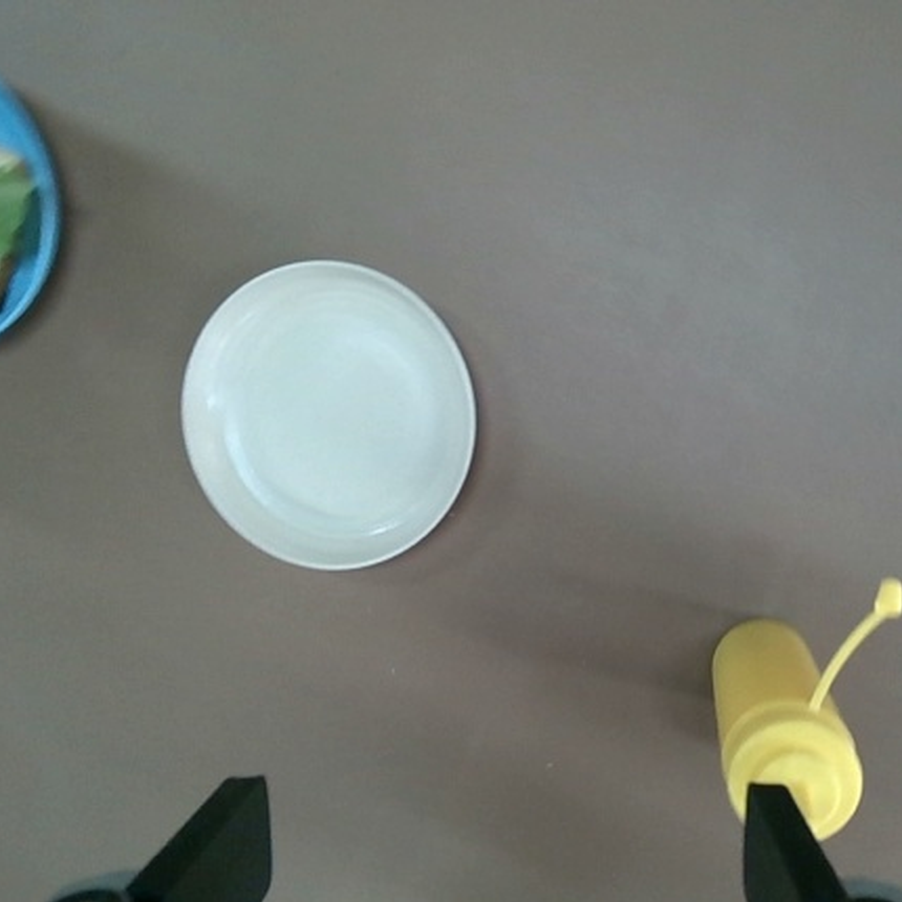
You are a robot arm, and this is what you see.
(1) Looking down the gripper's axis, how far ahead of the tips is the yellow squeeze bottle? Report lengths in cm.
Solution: Roughly 20.6 cm ahead of the tips.
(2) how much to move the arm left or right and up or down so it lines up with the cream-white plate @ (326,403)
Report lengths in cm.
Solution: Correction is 14.6 cm to the left and 8.4 cm up.
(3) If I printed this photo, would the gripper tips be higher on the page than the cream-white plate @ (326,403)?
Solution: No.
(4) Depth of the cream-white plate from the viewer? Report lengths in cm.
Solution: About 54.1 cm.
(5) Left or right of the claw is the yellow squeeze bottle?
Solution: Right, as far as I can tell.
